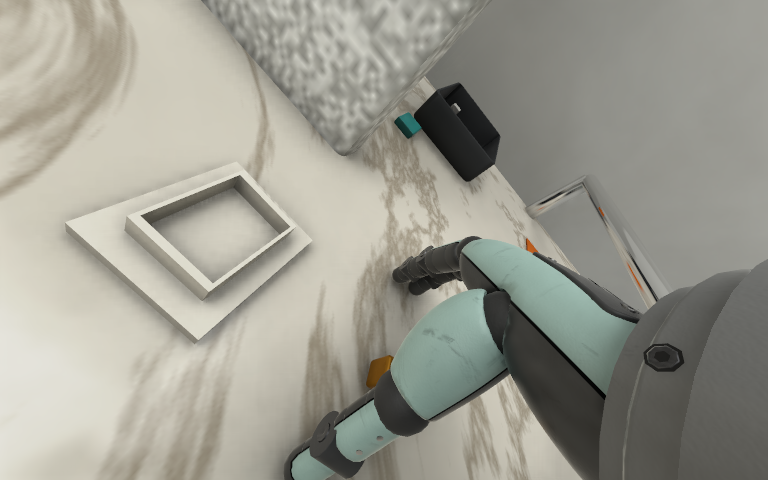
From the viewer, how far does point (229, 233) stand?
0.12 meters

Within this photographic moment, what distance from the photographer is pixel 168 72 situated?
0.489 feet

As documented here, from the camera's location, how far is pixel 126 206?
0.335 ft

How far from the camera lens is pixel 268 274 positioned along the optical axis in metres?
0.13

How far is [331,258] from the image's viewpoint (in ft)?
0.53

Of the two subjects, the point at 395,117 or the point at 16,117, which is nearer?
the point at 16,117

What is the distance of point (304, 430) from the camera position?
0.366ft

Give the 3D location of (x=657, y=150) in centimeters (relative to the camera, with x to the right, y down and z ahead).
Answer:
(59.5, -19.5, 60.1)

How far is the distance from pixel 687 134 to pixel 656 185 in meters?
0.11

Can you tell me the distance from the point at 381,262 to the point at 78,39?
18.5cm

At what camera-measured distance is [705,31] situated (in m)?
0.49

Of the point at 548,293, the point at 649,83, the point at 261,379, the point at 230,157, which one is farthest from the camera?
the point at 649,83

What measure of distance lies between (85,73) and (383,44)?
14.5 centimetres

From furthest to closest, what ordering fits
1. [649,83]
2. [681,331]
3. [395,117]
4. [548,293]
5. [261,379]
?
[649,83] > [395,117] > [261,379] > [548,293] > [681,331]

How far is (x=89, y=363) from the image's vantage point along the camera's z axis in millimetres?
82

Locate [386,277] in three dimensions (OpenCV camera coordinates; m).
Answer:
(0.002, 0.025, 0.187)

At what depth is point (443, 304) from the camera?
0.08m

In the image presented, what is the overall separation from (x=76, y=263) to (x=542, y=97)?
0.78 meters

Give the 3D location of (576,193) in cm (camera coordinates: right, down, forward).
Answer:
(34.5, -8.3, 49.5)

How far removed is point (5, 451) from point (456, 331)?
0.11 meters

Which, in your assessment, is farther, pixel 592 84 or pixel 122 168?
pixel 592 84

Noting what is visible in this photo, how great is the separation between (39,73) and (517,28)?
29.22 inches
